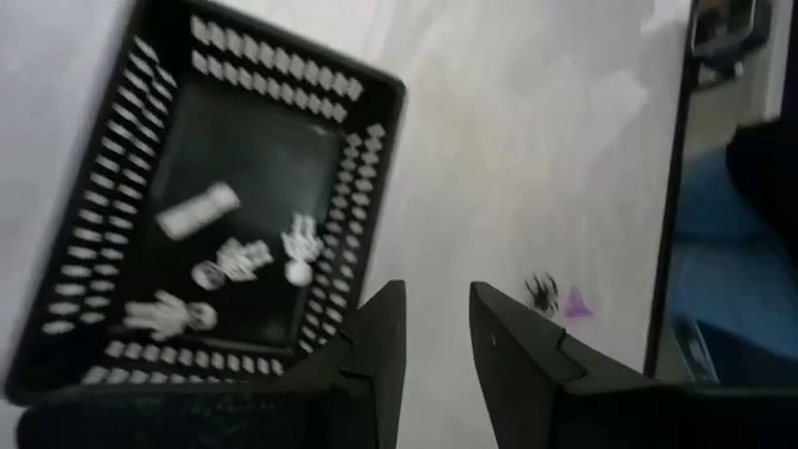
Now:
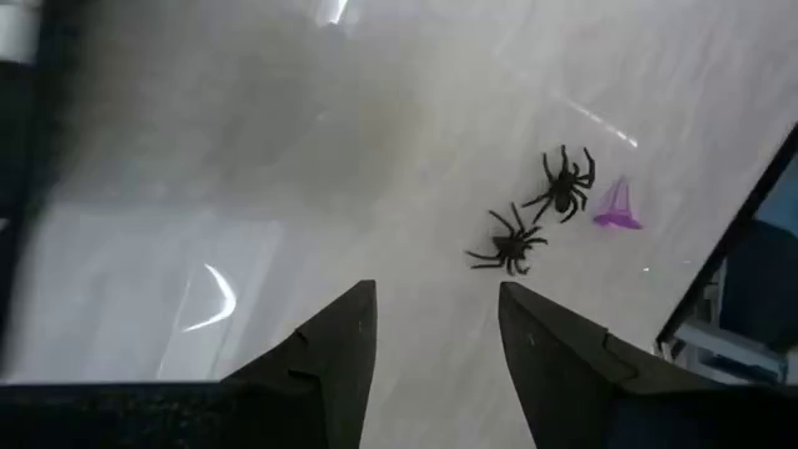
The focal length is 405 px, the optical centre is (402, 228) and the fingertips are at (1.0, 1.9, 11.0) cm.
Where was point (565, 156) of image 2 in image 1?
[537, 281]
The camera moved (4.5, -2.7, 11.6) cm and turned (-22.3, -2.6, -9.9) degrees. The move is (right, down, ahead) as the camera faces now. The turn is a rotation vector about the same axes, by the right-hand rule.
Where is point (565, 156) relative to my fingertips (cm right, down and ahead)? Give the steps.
Same point in image 1: (537, 281)
Lens distortion: small, but the point shifts too little to triangulate reliably
Depth by eye ≈ 15.8 cm
Right of the camera = (x − centre x) × depth ÷ focal length = (565 − 402) × 15.8 ÷ 405 = 6.4 cm
Down from the camera = (y − centre y) × depth ÷ focal length = (156 − 228) × 15.8 ÷ 405 = -2.8 cm
From the fingertips = (right, down, depth) − fingertips = (6.4, -2.8, 15.8) − (1.0, 1.9, 11.0) = (5.4, -4.7, 4.8) cm
Between the fingers? no
